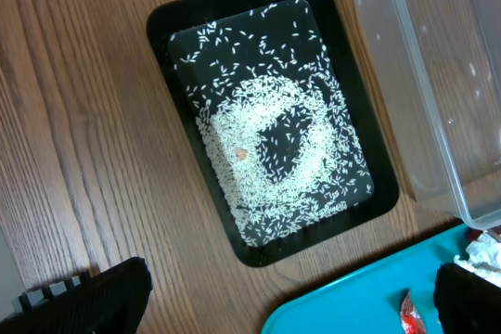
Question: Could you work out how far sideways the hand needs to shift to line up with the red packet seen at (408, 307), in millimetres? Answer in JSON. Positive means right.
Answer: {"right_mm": 141}

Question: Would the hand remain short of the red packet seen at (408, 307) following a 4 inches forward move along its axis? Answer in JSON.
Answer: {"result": true}

